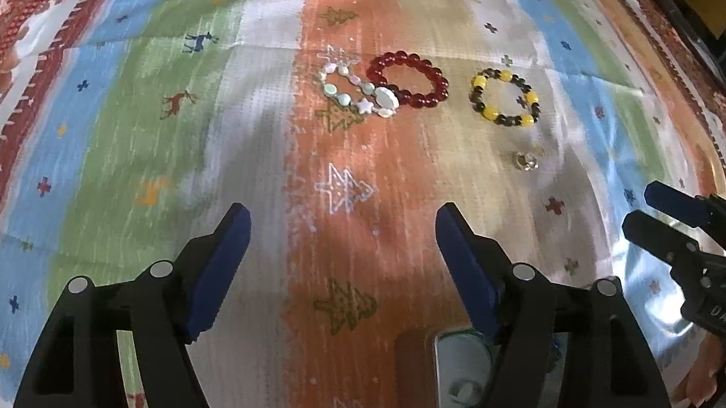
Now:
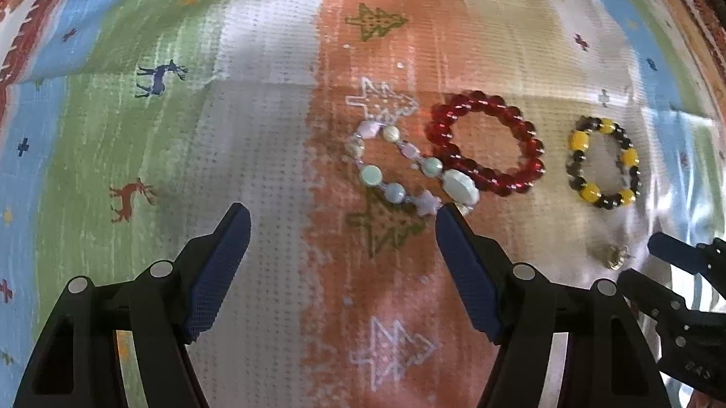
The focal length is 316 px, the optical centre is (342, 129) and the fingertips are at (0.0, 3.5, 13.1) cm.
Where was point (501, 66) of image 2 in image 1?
[420, 39]
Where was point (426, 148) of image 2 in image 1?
[365, 79]
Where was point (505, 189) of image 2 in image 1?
[418, 103]
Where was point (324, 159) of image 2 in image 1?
[302, 82]
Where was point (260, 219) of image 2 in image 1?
[263, 109]
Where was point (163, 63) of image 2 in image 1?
[203, 33]
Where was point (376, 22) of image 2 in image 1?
[337, 16]
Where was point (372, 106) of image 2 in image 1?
[333, 58]
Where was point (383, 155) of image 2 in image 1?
[337, 81]
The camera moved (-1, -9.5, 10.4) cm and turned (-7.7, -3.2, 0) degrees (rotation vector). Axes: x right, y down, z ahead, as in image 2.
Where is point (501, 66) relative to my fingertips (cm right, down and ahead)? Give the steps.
Match in image 1: (420, 39)
Lens distortion: large, but it mostly cancels out here
With the camera's turn undone = (420, 39) rotated by (7.7, 3.2, 0) degrees = (443, -11)
Parallax in y = -11 - 66 = -77 px
Pixels from centre = -11 - 129 = -140 px
Depth = (focal length * move down - pixels from centre * move ahead) / parallax = (316 * (-9.5) - (-140) * 10.4) / (-77) = (-3002 - (-1456)) / (-77) = -1546 / (-77) = 20.1 cm
Right of the camera ~ 11.3 cm
Down from the camera ~ -4.5 cm
From the fingertips = (right, down, depth) - fingertips = (11.3, -4.5, 20.1) - (0.0, 3.5, 13.1) = (11.3, -8.0, 7.0) cm
Between the fingers? no
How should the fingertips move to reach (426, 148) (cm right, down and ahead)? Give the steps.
Match in image 1: (365, 79)
Lens distortion: small
With the camera's turn undone = (365, 79) rotated by (7.7, 3.2, 0) degrees = (384, 34)
Parallax in y = 34 - 148 = -114 px
Pixels from centre = 34 - 129 = -95 px
Depth = (focal length * move down - pixels from centre * move ahead) / parallax = (316 * (-9.5) - (-95) * 10.4) / (-114) = (-3002 - (-988)) / (-114) = -2014 / (-114) = 17.7 cm
Right of the camera = (x - centre x) * depth / focal length = (426 - 342) * 17.7 / 316 = 4.7 cm
Down from the camera = (y - centre y) * depth / focal length = (148 - 129) * 17.7 / 316 = 1.1 cm
From the fingertips = (right, down, depth) - fingertips = (4.7, 1.1, 17.7) - (0.0, 3.5, 13.1) = (4.7, -2.4, 4.6) cm
Between the fingers? no
